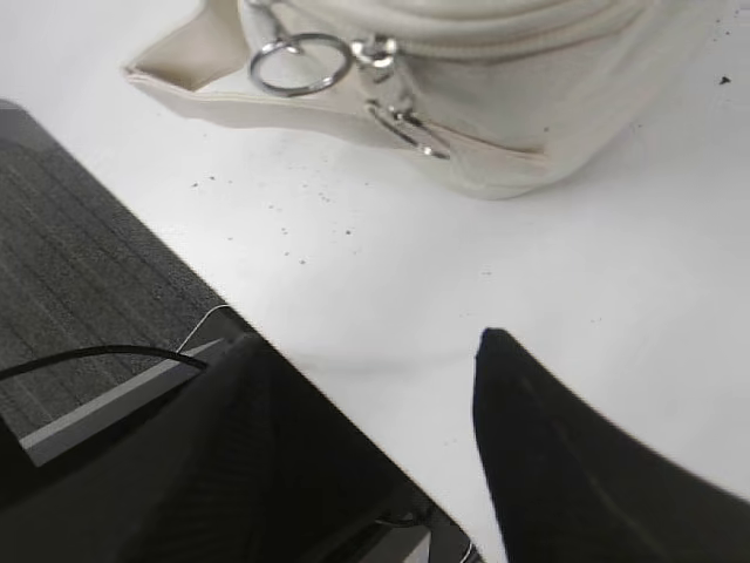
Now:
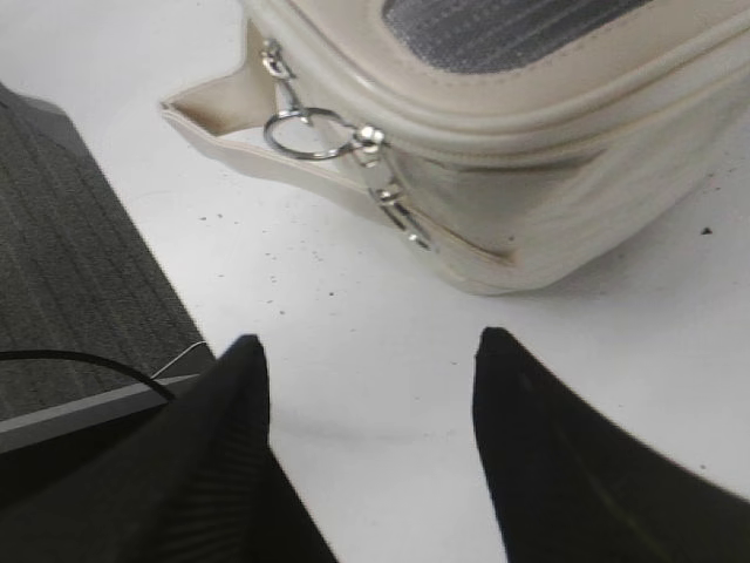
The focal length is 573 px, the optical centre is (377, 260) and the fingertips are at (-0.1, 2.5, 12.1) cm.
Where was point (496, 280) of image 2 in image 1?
[523, 182]
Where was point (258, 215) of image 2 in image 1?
[252, 168]
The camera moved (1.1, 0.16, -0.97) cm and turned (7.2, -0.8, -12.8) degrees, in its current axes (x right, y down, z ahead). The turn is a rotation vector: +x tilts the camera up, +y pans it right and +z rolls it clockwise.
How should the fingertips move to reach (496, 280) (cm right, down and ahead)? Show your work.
Match in image 1: (523, 182)
Lens distortion: small
Without the rotation = (523, 182) rotated by (-7.2, 0.8, 12.8) degrees = (536, 289)
Shift in x = 536 − 496 = 40 px
Pixels from centre = 536 − 377 = 159 px
Depth = (focal length × move right − pixels from centre × move ahead) ÷ shift = (573 × 1.1 − 159 × (-0.97)) ÷ 40 = (630.3 − (-154.23)) ÷ 40 = 784.53 ÷ 40 = 19.6 cm
Right of the camera = (x − centre x) × depth ÷ focal length = (496 − 377) × 19.6 ÷ 573 = 4.1 cm
Down from the camera = (y − centre y) × depth ÷ focal length = (280 − 260) × 19.6 ÷ 573 = 0.7 cm
From the fingertips = (right, down, depth) − fingertips = (4.1, 0.7, 19.6) − (-0.1, 2.5, 12.1) = (4.2, -1.8, 7.5) cm
Would closing now pinch that exact spot? no
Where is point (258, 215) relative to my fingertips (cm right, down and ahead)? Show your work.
Match in image 1: (252, 168)
Lens distortion: small
Without the rotation = (252, 168) rotated by (-7.2, 0.8, 12.8) degrees = (277, 216)
Shift in x = 277 − 258 = 19 px
Pixels from centre = 277 − 377 = -100 px
Depth = (focal length × move right − pixels from centre × move ahead) ÷ shift = (573 × 1.1 − (-100) × (-0.97)) ÷ 19 = (630.3 − 97) ÷ 19 = 533.3 ÷ 19 = 28.1 cm
Right of the camera = (x − centre x) × depth ÷ focal length = (258 − 377) × 28.1 ÷ 573 = -5.8 cm
Down from the camera = (y − centre y) × depth ÷ focal length = (215 − 260) × 28.1 ÷ 573 = -2.2 cm
From the fingertips = (right, down, depth) − fingertips = (-5.8, -2.2, 28.1) − (-0.1, 2.5, 12.1) = (-5.7, -4.7, 16.0) cm
Would closing now pinch that exact spot? no
